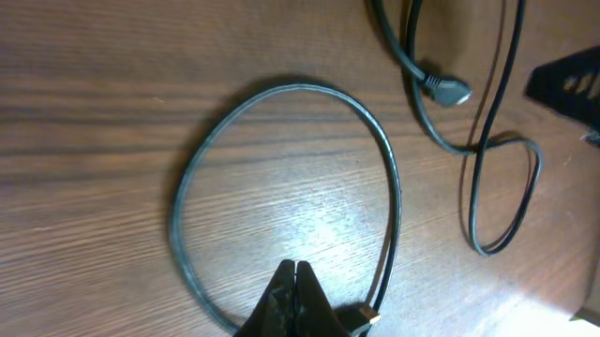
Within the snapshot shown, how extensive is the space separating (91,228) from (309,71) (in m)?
0.124

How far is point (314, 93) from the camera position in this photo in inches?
6.56

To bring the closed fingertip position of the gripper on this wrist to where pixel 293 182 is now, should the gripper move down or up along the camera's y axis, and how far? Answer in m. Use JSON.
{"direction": "up", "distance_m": 0.027}

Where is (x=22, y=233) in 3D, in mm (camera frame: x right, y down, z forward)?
(-101, 23, 109)

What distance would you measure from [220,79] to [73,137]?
0.204ft

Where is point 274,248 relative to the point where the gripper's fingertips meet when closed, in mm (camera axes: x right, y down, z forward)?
(-14, 11, 75)

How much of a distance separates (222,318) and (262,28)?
149 mm

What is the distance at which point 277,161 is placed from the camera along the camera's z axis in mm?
161

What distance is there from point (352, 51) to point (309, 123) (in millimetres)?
51

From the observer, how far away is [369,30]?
0.180 m

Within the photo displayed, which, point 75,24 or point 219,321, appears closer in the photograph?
point 75,24

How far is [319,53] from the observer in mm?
164

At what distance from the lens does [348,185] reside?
0.192 metres

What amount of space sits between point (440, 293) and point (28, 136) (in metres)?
0.310

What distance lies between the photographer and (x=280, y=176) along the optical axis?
0.164 meters

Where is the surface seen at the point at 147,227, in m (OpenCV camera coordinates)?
(-0.067, 0.025, 0.132)

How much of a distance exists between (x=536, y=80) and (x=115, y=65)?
190mm

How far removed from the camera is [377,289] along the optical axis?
0.227 m

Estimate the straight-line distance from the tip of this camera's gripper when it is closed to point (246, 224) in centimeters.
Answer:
6.9

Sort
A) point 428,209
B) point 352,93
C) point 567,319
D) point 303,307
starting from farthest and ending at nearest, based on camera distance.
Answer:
point 567,319
point 428,209
point 352,93
point 303,307

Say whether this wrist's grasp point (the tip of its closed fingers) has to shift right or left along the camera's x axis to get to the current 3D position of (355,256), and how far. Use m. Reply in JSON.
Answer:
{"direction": "right", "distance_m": 0.038}

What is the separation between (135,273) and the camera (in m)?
0.133

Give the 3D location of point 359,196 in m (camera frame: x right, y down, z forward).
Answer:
(0.038, 0.018, 0.199)

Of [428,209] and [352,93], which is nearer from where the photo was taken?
[352,93]

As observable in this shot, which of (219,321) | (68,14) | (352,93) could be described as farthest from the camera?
(352,93)

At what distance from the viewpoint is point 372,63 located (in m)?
0.186

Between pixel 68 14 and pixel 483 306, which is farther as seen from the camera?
pixel 483 306
